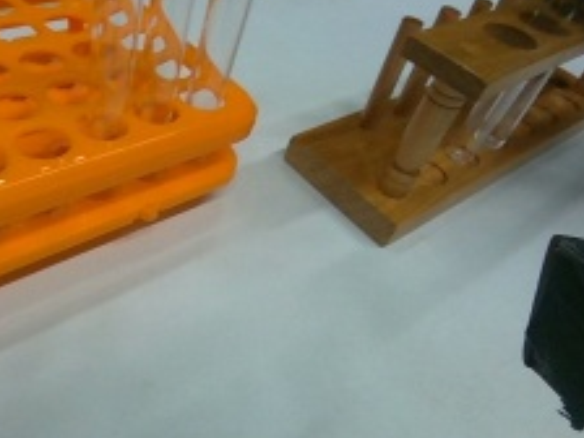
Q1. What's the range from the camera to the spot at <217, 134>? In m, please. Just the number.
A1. 0.215

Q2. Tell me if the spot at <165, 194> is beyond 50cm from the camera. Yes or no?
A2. no

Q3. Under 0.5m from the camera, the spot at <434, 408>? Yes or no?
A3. yes

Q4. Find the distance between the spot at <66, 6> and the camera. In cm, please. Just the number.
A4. 24.1

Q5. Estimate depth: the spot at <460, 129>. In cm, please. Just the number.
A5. 31.8

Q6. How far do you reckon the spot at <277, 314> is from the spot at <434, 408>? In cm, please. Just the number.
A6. 6.4

